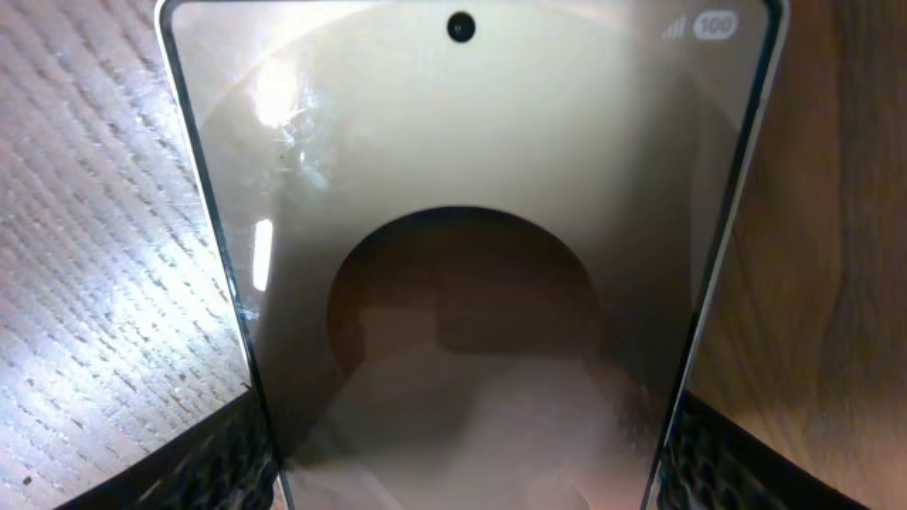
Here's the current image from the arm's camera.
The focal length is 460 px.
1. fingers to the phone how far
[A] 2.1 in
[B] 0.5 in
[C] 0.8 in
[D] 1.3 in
A
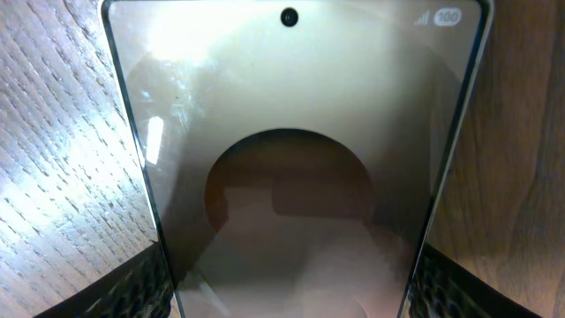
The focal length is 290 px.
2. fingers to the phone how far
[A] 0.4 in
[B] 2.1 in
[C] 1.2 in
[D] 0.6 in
B
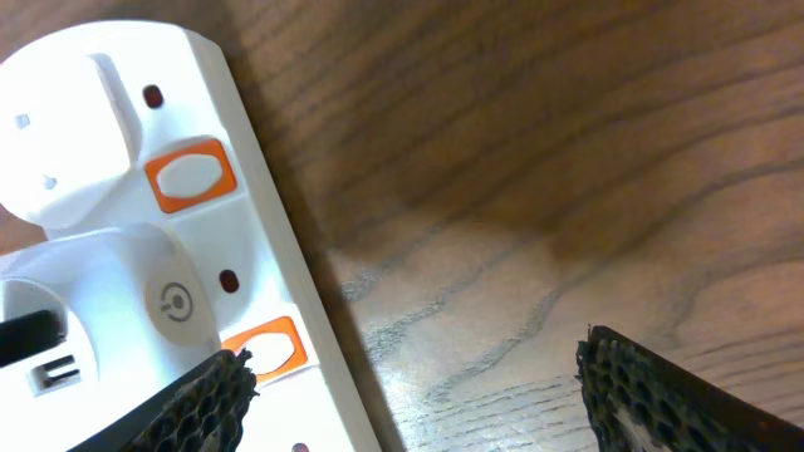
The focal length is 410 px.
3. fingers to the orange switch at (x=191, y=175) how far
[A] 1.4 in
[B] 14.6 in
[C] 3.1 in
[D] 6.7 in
C
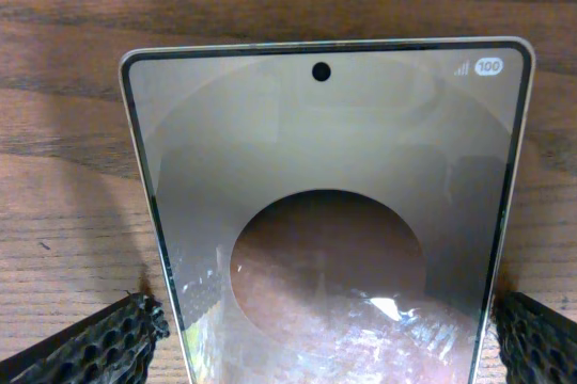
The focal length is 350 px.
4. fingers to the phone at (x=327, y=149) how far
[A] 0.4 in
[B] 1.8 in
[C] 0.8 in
B
